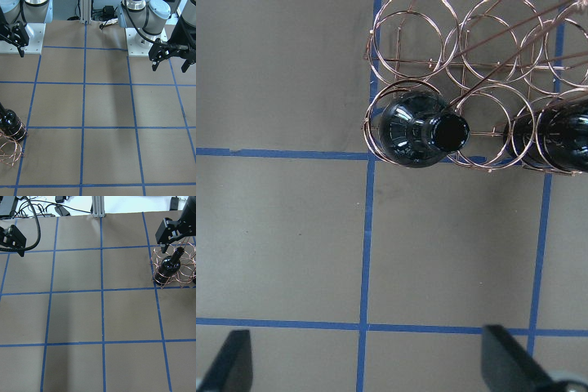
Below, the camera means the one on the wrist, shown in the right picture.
How much more must the gripper move forward for its fingers to be level with the basket at column 456, row 49?
31.0 cm
Move the end effector until it points at the basket at column 456, row 49 — how far in each direction, sideways and vertical?
right: 13.2 cm, up: 20.6 cm
